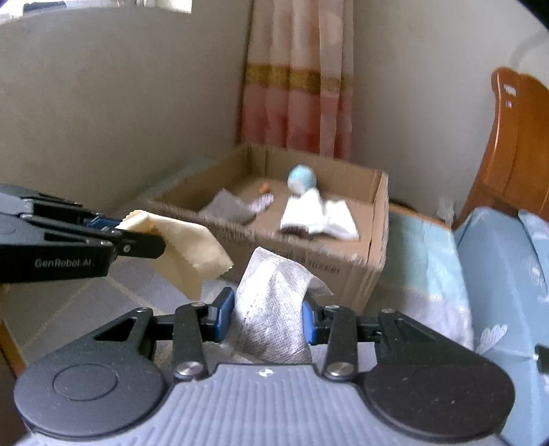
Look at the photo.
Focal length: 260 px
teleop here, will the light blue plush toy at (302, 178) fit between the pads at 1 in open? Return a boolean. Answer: false
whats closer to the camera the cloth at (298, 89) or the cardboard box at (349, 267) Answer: cardboard box
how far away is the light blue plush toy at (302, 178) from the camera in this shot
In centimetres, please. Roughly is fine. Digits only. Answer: 39
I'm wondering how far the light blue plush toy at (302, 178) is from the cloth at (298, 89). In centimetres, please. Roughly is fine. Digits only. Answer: 41
